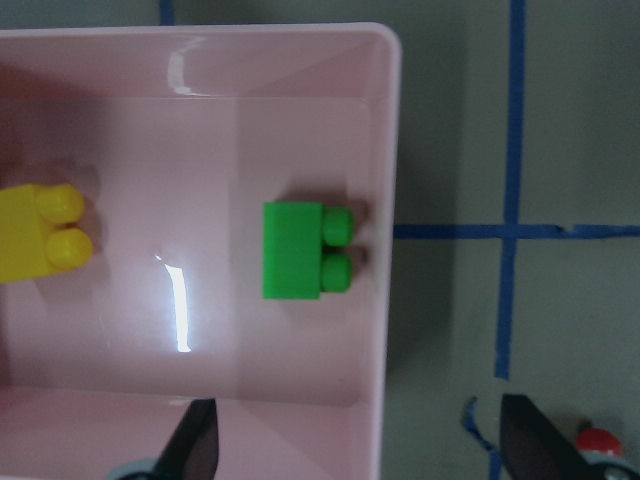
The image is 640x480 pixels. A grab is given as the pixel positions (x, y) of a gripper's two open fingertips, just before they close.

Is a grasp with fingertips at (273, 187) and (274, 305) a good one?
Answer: Yes

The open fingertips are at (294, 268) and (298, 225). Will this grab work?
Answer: No

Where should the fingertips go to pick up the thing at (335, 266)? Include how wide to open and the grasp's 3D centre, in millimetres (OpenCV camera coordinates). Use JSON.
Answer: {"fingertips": [[288, 302], [303, 190]], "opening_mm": 78, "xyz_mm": [-18, 5, 320]}

